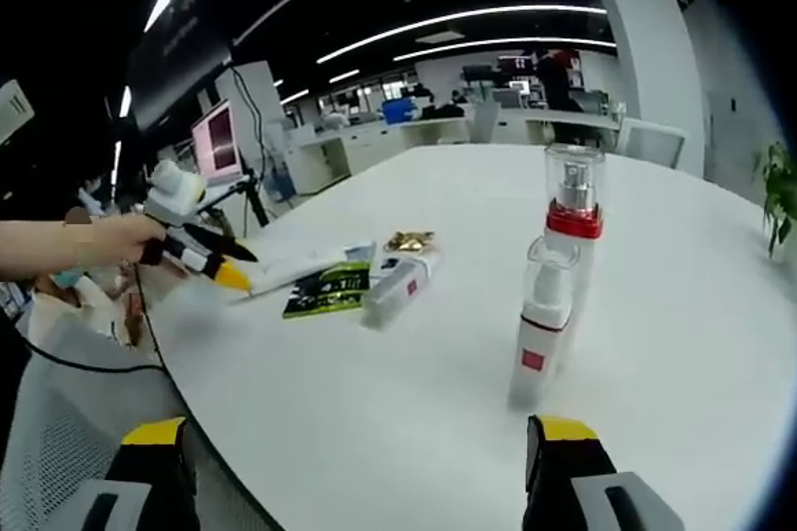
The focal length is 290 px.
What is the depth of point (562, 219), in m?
0.137
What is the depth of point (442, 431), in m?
0.191
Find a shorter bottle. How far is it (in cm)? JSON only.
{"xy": [545, 317], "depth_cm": 13.4}
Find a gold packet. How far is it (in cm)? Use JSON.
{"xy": [405, 241], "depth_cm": 43.6}
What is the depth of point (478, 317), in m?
0.272
